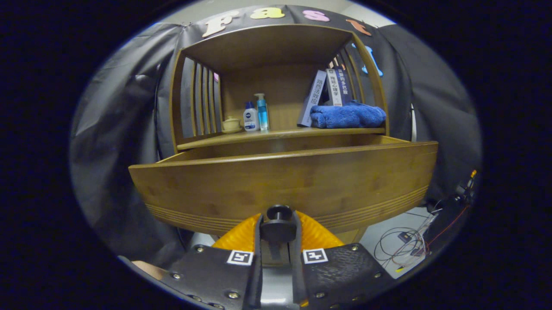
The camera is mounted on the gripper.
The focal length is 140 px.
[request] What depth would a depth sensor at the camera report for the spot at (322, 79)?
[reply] 400 millimeters
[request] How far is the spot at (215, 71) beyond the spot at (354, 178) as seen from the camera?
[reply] 346 millimeters
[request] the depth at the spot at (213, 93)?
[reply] 489 millimeters
